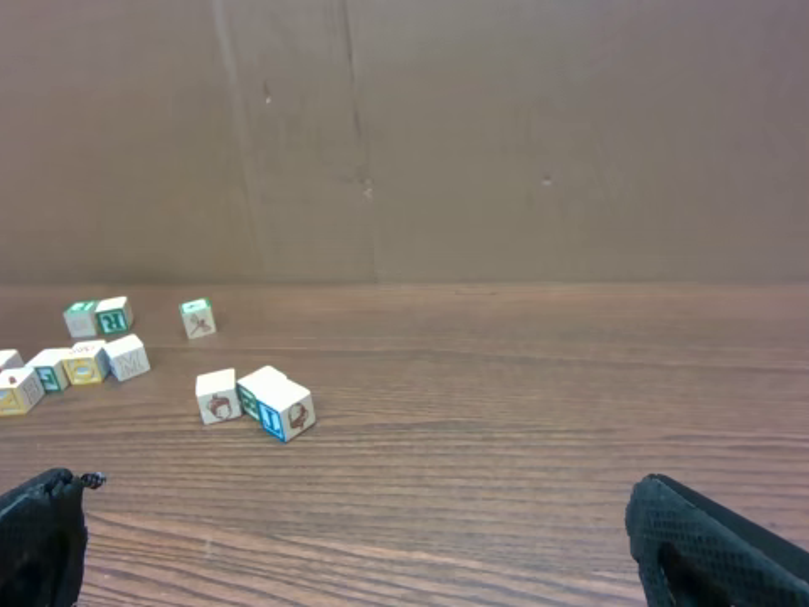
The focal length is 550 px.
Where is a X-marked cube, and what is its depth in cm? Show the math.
Pixel: (46, 363)
Opposite edges: (48, 349), (48, 392)
Size in pixels = 392 - 349 = 43 px
Physical size ≈ 3.9 cm
Depth = focal length × physical size / size in pixels = 550 × 3.9 / 43 = 49.9 cm
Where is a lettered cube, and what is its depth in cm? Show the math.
Pixel: (214, 386)
Opposite edges: (213, 374), (222, 420)
Size in pixels = √((222 - 213)² + (420 - 374)²) = 47 px
Physical size ≈ 3.8 cm
Depth = focal length × physical size / size in pixels = 550 × 3.8 / 47 = 44.5 cm
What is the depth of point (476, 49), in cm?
52.7
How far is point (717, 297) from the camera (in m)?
0.534
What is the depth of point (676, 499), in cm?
8.2
